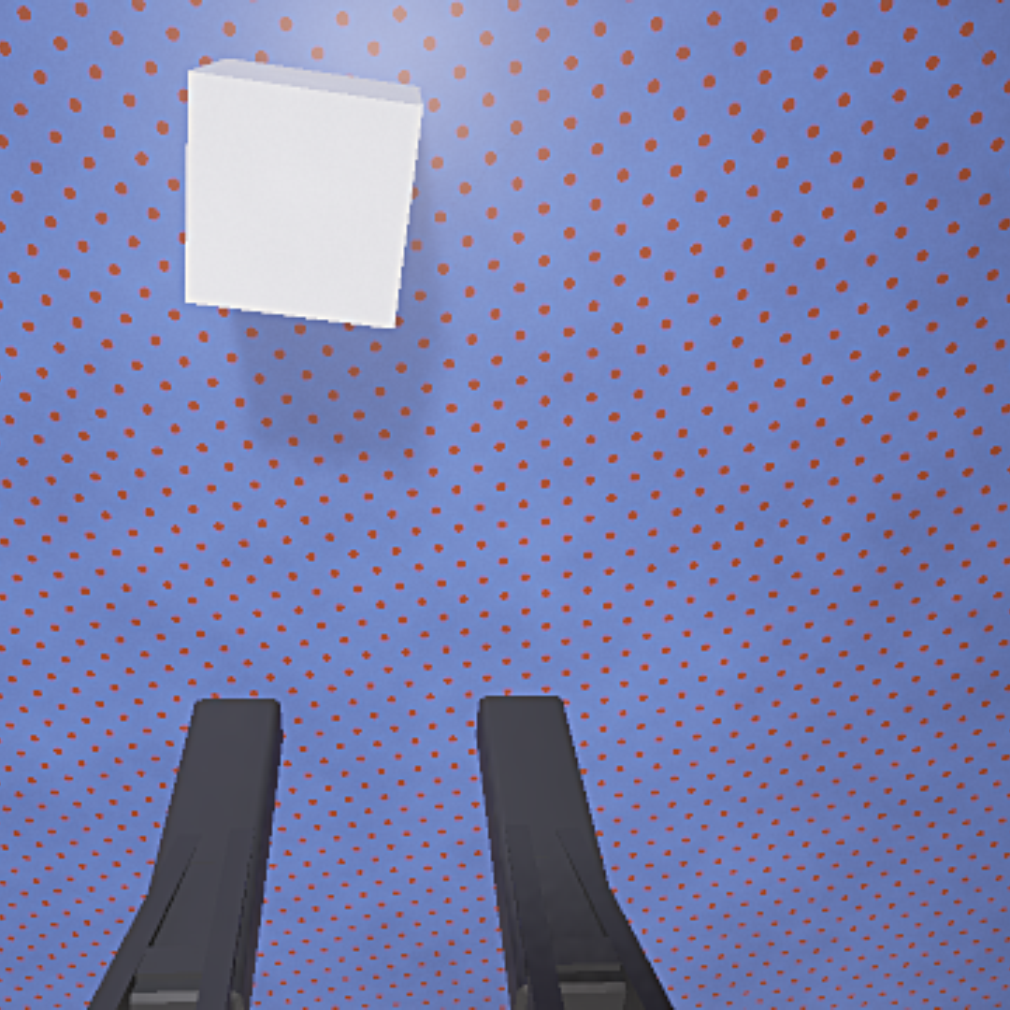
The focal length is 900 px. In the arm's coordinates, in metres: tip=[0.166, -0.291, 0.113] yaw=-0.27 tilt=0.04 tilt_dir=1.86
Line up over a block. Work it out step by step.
Block: at (298, 192)
Spot straight below the gripper: (390, 329)
Offset right in the image ≈ -0.016 m
Offset up in the image ≈ 0.039 m
Image right, in the arm's axes = (cos(yaw), sin(yaw)) = (cos(-0.27), sin(-0.27)) = (0.964, -0.267)
Image up, in the arm's axes = (-sin(yaw), cos(yaw)) = (0.267, 0.964)
Move = offset right × image right + offset up × image up = -0.016 × (0.964, -0.267) + 0.039 × (0.267, 0.964) = (-0.005, 0.042) m
New position = tip + move = (0.166, -0.291) + (-0.005, 0.042) = (0.161, -0.249) m
Distance to move = √((-0.005)² + 0.042²) = 0.042 m
Lined up before the move (within 0.02 m)? 0.042 ≥ 0.02, so no
